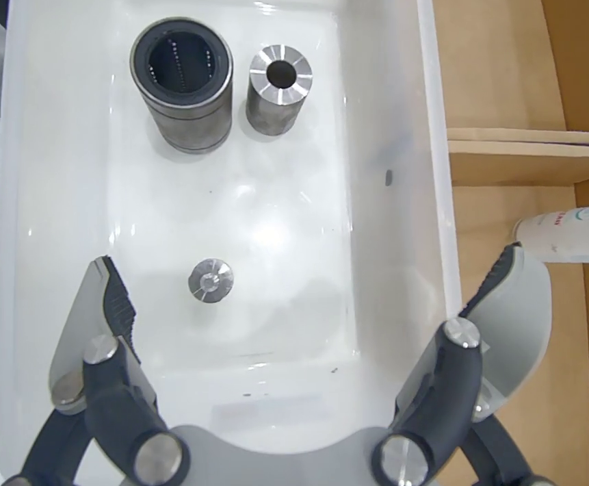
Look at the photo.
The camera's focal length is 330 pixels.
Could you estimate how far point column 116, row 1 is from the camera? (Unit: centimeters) about 22.4 cm
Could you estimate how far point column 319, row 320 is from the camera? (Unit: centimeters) about 24.1 cm
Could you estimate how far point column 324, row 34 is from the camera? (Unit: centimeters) about 25.2 cm
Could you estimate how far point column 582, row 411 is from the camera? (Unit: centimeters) about 27.6 cm
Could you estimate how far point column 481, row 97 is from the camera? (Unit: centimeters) about 27.3 cm
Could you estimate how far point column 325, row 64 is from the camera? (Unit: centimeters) about 25.2 cm
